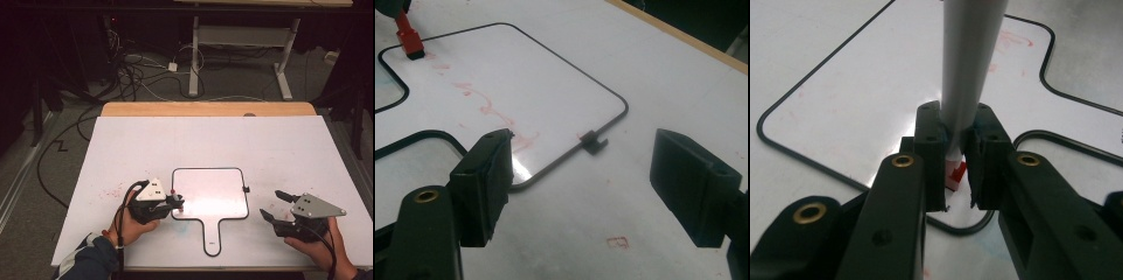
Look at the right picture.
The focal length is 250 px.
Q1. Where along the depth axis is the grey marker @ x=972, y=53, counting from the camera?
A1. 0.062 m

Q2. I want the one farther from the camera, pixel x=1066, y=38 or pixel x=1118, y=133.
A2. pixel x=1066, y=38

Q3. Next, the distance between the grey marker @ x=972, y=53 and pixel x=1118, y=133.
A3. 0.149 m

Q4. Pixel x=824, y=132 vs pixel x=1095, y=199: is the first one nearer the camera?
A4. no

Q5. Can you tell how far pixel x=805, y=51 is from the camera?
A5. 0.214 m

Q6. Find the distance between pixel x=976, y=196 and the camera.
A6. 0.084 m

Q7. Give me the range from the camera to pixel x=1095, y=124.
A7. 0.166 m

